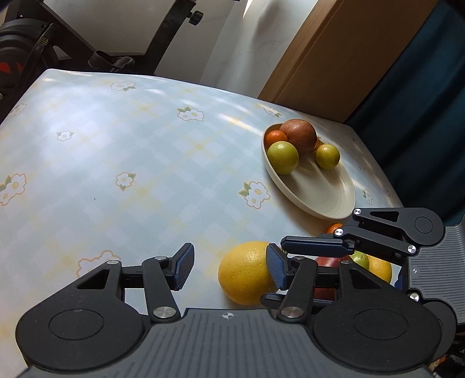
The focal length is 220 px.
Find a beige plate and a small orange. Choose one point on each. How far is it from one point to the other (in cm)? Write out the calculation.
Beige plate: pixel (325, 194), depth ≈ 34.1 cm
Small orange: pixel (276, 135), depth ≈ 31.5 cm
Difference in the image plane ≈ 12.6 cm
Depth difference = 34.1 − 31.5 = 2.6 cm
Total distance = √(difference in the image plane² + depth difference²) = √(12.6² + 2.6²) = 12.9 cm
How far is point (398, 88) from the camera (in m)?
0.48
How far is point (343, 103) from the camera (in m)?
0.56
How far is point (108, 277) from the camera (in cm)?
7.6
